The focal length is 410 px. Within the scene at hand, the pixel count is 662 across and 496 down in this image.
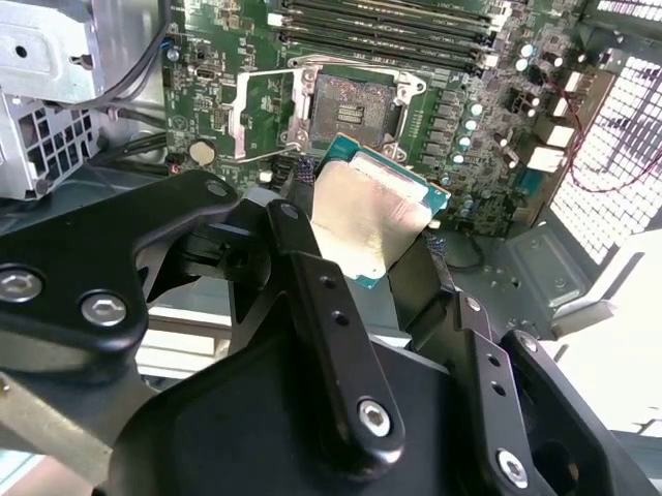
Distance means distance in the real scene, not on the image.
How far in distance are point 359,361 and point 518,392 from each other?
0.058 m

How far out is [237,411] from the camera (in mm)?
60

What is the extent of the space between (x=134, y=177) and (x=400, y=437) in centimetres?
36.3

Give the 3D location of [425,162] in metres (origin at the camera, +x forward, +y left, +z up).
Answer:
(0.332, -0.078, 0.067)

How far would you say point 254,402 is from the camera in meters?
0.063

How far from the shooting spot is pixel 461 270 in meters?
0.332

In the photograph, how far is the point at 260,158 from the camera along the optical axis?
339 millimetres

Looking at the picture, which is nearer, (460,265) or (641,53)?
(641,53)

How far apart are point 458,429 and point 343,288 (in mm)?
35

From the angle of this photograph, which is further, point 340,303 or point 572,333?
point 572,333

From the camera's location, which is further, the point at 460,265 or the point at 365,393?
the point at 460,265

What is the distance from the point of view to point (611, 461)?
0.081 metres

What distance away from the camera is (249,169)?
1.132 feet

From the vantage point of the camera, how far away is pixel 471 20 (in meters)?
0.276

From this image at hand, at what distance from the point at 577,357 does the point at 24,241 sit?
0.949ft

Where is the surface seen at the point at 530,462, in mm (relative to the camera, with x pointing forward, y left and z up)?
(70, -35, -38)

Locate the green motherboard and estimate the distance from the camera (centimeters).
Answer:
[464, 125], 31.3 centimeters

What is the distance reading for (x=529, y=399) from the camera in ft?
0.334

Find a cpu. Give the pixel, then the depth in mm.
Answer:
(379,203), 141 mm
